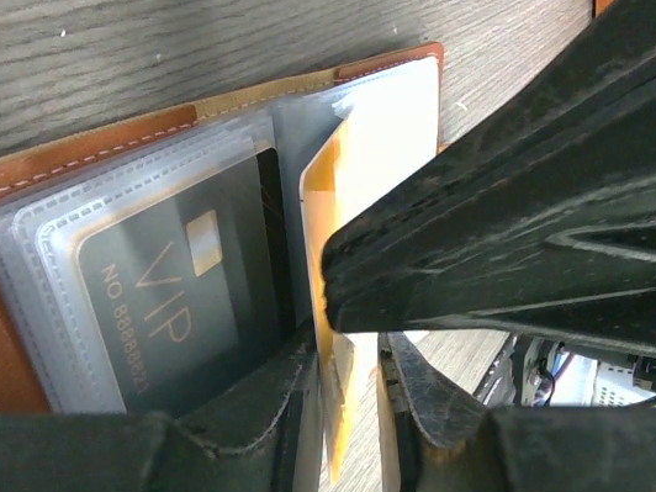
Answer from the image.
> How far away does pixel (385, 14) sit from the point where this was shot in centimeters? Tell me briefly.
Depth: 15.9 centimeters.
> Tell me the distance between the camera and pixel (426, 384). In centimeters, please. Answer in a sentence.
That's 9.3 centimeters.
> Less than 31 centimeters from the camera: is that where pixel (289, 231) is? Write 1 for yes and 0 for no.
1
